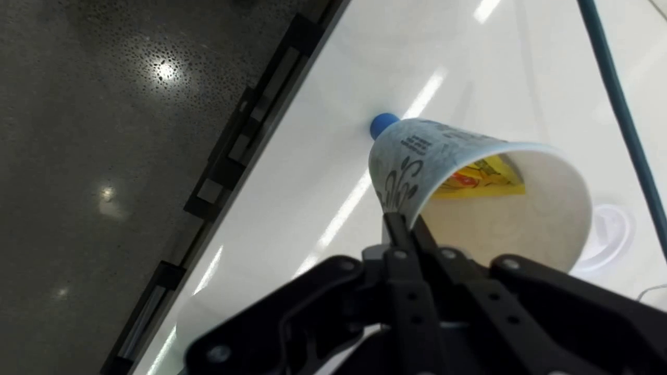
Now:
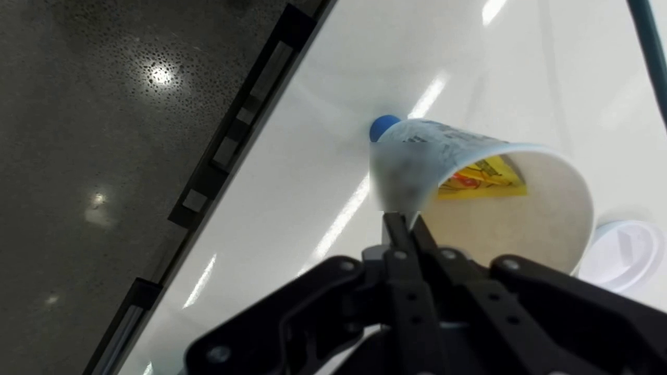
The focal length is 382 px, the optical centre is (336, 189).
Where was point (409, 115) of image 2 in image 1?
[405, 115]
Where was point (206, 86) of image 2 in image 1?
[213, 82]
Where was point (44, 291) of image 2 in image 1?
[60, 281]
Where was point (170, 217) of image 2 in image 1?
[185, 208]
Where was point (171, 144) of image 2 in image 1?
[180, 138]
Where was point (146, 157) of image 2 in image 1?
[156, 151]
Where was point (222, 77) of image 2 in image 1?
[229, 74]
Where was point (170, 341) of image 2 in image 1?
[195, 315]
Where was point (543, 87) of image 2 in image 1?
[524, 87]
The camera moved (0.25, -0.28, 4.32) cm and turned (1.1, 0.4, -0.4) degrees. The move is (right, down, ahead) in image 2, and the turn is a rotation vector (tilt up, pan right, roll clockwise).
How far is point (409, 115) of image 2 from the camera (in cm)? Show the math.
In image 1: (405, 115)
Lens distortion: small
Without the rotation = (405, 115) rotated by (-1.1, -0.4, 0.4) degrees = (402, 123)
Parallax in y = 123 - 115 = 8 px, too small to triangulate
Depth by eye: about 30.5 cm
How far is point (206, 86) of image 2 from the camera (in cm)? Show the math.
In image 1: (213, 82)
Lens distortion: small
Without the rotation = (213, 82) rotated by (-1.1, -0.4, 0.4) degrees = (211, 89)
Parallax in x = 211 - 206 = 5 px, too small to triangulate
Depth by eye: about 107.2 cm
